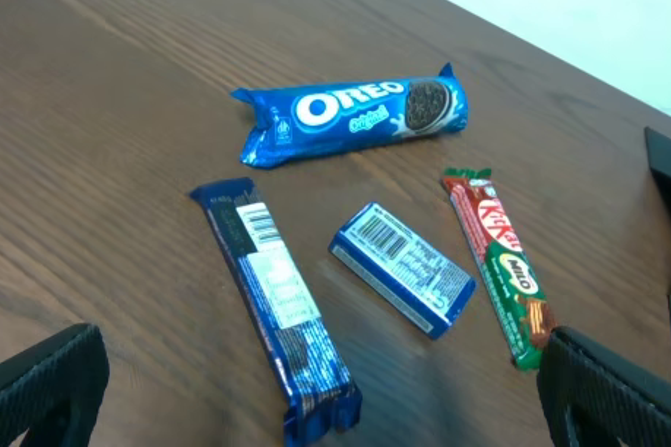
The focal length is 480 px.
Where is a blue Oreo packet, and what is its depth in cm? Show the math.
Location: (326, 119)
Opposite edges: (348, 82), (356, 148)
Span in pixels = sqrt((356 - 348)^2 + (148 - 82)^2) = 66 px
Physical span: about 4.5 cm
Distance = focal length * physical span / span in pixels = 480 * 4.5 / 66 = 32.7 cm
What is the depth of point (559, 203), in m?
0.371
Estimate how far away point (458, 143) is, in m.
0.384
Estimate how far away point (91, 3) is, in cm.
36.4
